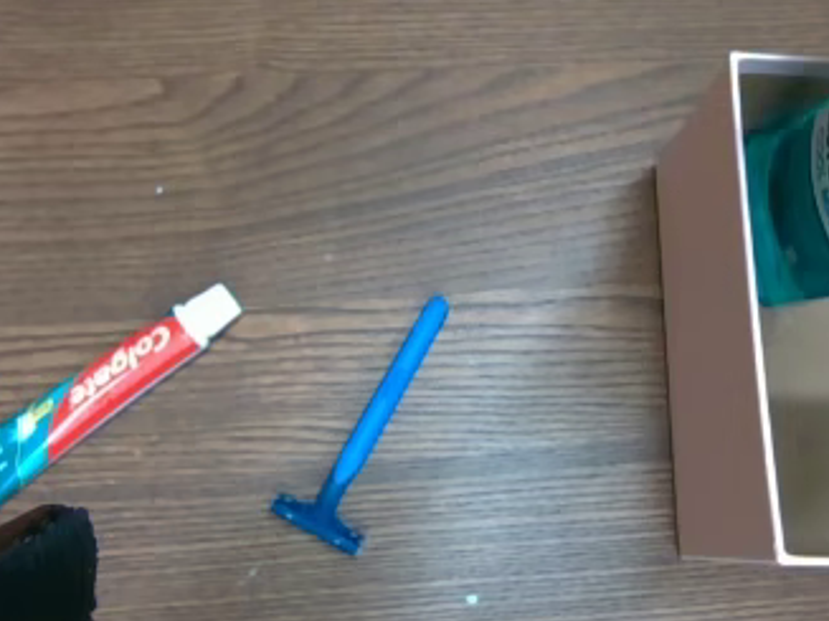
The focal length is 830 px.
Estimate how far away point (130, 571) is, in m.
0.334
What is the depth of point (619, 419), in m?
0.371
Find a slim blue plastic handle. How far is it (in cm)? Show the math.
Pixel: (396, 378)
Opposite edges: (328, 503), (442, 297)
Apparent span = √((442 - 328)² + (503 - 297)²) = 235 px
Physical span ≈ 10.0 cm
Distance = focal length × physical span / apparent span = 830 × 10.0 / 235 = 35.3 cm
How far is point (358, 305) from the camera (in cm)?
37.8
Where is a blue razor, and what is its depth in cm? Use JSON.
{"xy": [313, 515], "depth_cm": 33.9}
